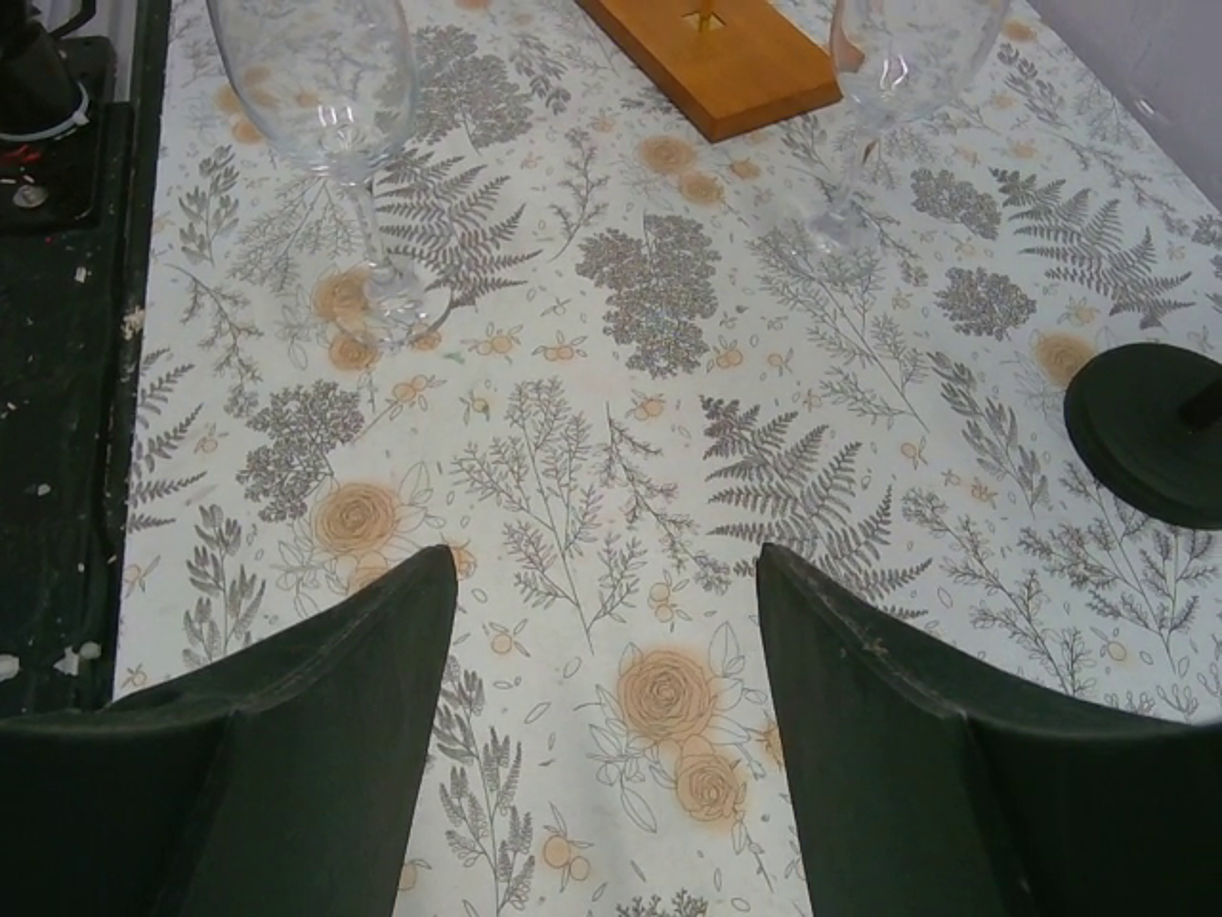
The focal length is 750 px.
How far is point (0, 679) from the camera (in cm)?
32.6
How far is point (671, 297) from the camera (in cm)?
45.1
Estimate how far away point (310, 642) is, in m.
0.093
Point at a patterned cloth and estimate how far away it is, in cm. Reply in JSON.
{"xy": [652, 392], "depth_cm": 41.5}
